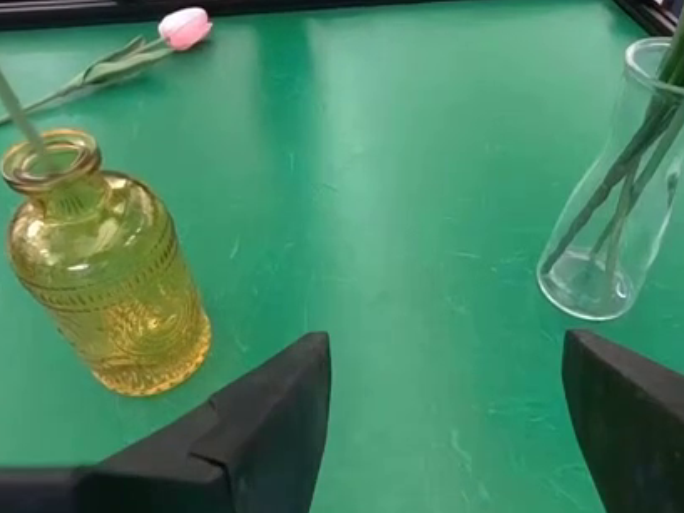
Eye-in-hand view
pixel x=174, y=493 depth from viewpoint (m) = 0.047
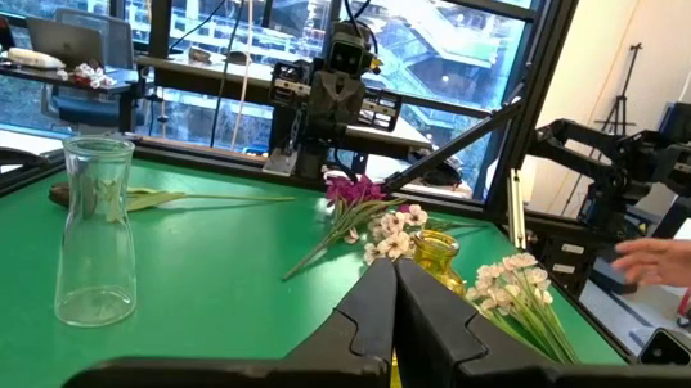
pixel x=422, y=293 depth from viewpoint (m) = 0.085
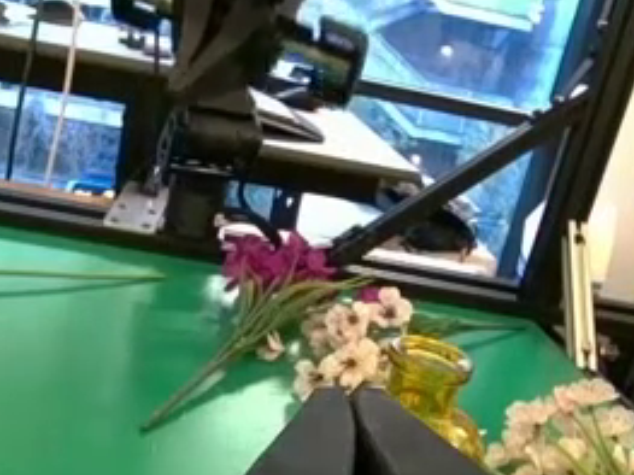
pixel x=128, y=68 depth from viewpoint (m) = 1.170
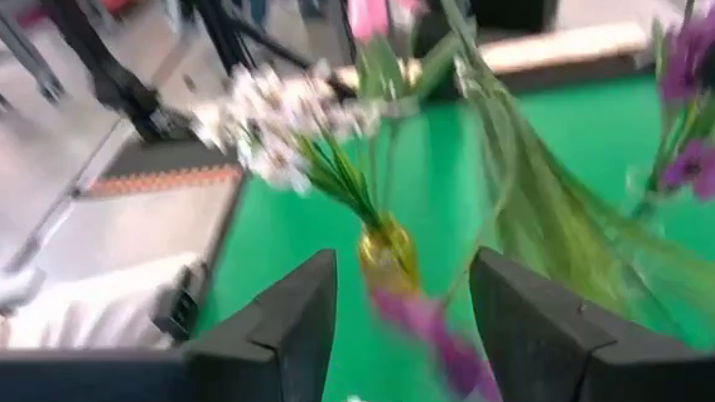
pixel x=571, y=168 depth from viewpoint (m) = 0.587
